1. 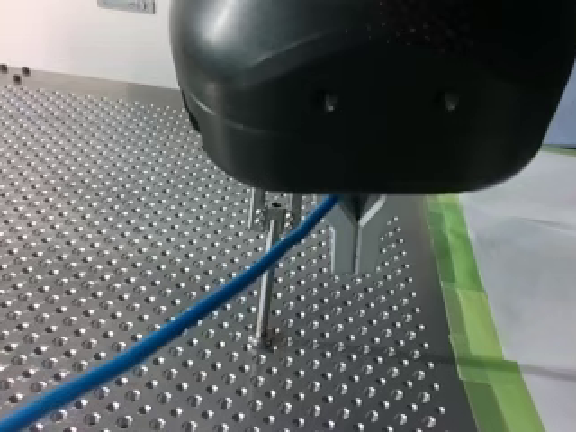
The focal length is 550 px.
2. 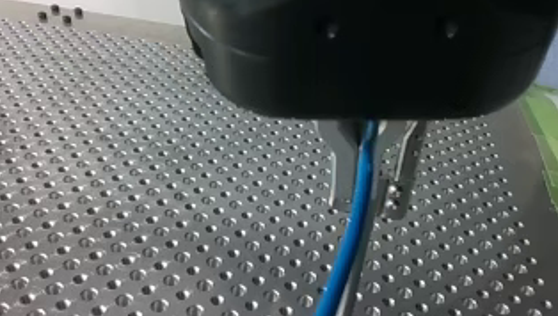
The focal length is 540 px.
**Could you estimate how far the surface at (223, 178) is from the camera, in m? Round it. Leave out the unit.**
0.42

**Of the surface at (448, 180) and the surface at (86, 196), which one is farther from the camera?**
surface at (448, 180)

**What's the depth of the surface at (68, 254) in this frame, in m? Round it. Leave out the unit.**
0.34

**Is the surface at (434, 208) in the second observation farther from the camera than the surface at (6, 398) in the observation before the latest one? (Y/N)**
Y

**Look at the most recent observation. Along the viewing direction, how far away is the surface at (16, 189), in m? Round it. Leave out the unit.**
0.39

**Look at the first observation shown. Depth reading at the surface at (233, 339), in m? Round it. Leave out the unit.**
0.42

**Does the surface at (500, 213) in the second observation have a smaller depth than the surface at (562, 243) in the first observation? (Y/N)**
Y

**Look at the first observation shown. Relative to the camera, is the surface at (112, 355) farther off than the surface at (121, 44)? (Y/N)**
N

